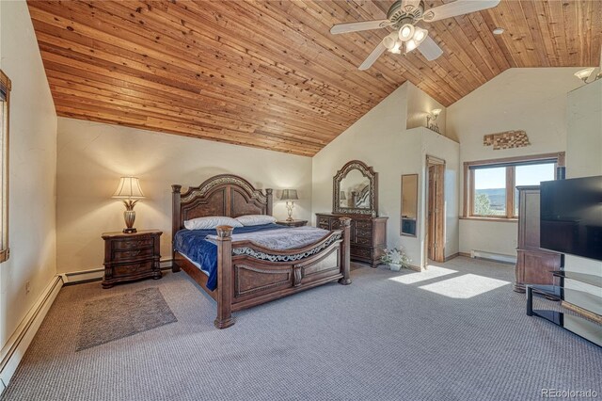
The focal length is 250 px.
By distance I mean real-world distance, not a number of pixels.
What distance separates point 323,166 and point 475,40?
3.64m

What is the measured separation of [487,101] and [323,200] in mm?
4129

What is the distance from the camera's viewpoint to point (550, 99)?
455 cm

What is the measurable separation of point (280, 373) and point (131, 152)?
4.00 m

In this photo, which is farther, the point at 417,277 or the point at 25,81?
the point at 417,277

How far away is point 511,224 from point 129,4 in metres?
6.79

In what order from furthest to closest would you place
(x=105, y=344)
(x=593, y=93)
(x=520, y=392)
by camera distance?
(x=593, y=93) > (x=105, y=344) > (x=520, y=392)

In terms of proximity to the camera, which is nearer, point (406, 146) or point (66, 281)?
point (66, 281)

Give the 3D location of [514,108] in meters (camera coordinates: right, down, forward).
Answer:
(4.26, -1.83, 4.94)

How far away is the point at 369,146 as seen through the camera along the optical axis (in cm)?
527

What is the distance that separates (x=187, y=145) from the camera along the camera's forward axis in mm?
4574

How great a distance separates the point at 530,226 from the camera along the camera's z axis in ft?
11.2

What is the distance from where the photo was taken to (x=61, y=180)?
11.6 feet

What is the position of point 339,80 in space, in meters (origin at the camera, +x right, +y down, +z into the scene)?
(0.64, -2.01, 4.15)

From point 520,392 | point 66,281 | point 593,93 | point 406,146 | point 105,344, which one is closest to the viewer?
point 520,392

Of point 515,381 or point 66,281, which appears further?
point 66,281

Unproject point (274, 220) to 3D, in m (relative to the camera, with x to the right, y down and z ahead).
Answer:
(-0.55, 0.41, 5.05)

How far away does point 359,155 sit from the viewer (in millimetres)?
5441

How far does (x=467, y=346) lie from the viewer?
213cm

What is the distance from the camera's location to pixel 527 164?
4.82 meters

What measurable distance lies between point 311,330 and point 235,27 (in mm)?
3429

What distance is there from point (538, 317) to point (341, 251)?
89.2 inches

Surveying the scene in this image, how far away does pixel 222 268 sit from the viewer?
8.13 feet
